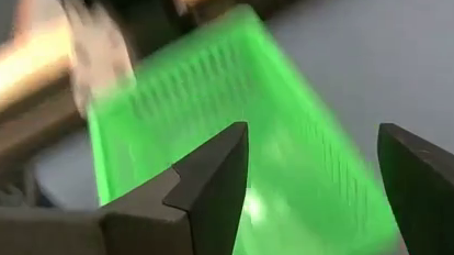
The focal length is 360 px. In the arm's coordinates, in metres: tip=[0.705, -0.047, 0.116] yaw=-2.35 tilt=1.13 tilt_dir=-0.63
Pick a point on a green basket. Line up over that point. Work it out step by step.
Green basket: pixel (317, 226)
Where the gripper would land: (363, 252)
Offset right in the image ~ -0.023 m
Offset up in the image ~ 0.016 m
Image right, in the arm's axes = (cos(yaw), sin(yaw)) = (cos(-2.35), sin(-2.35)) = (-0.703, -0.711)
Image up, in the arm's axes = (-sin(yaw), cos(yaw)) = (0.711, -0.703)
Move = offset right * image right + offset up * image up = -0.023 * (-0.703, -0.711) + 0.016 * (0.711, -0.703) = (0.028, 0.005) m
Goal = tip + move = (0.705, -0.047) + (0.028, 0.005) = (0.733, -0.042) m
Distance to move = sqrt(0.028**2 + 0.005**2) = 0.028 m
Lined up before moving (within 0.02 m)? 0.028 >= 0.02, so no
